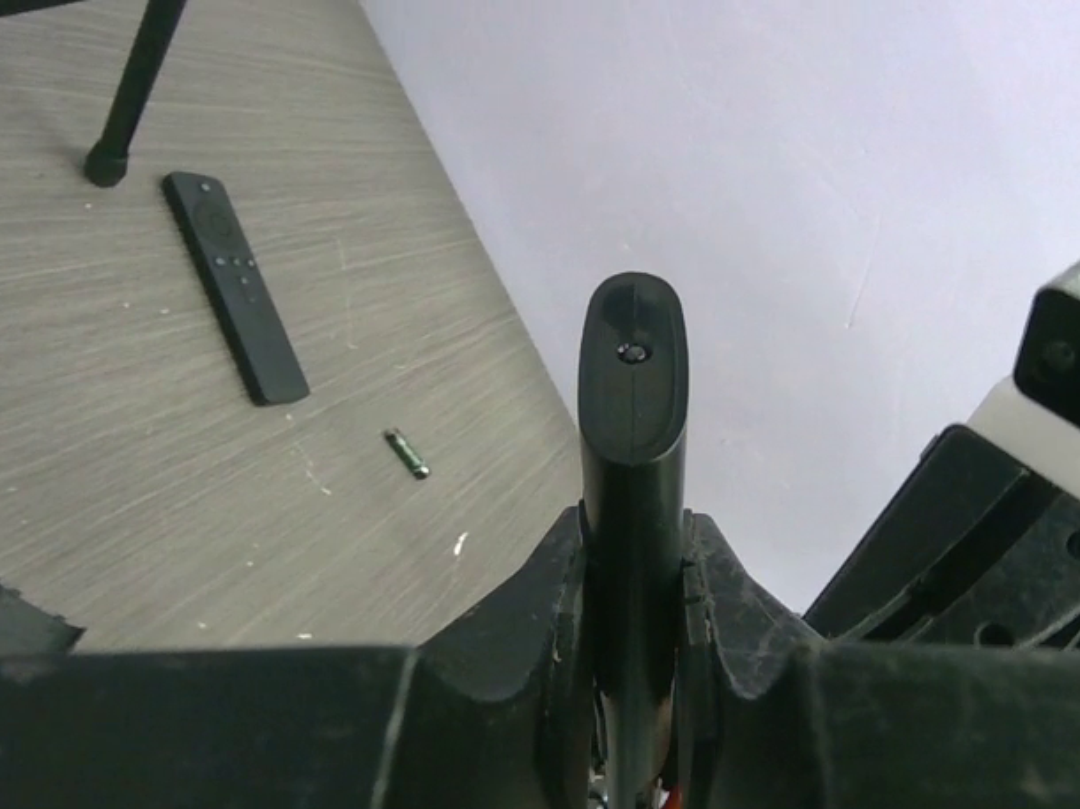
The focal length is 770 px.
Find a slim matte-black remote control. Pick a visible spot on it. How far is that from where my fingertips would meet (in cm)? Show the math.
Where the fingertips would meet: pixel (628, 521), depth ≈ 14.9 cm
Slim matte-black remote control: pixel (209, 225), depth ≈ 46.2 cm
Ahead = object depth − fingertip depth = 46.2 − 14.9 = 31.3 cm
Right of the fingertips ≈ -26.1 cm
Down from the fingertips ≈ -14.1 cm
Straight-line distance = √(ahead² + right² + down²) = √(31.3² + (-26.1)² + (-14.1)²) = 43.1 cm
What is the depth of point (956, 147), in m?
0.710
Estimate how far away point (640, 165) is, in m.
0.773
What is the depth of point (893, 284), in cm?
75.9
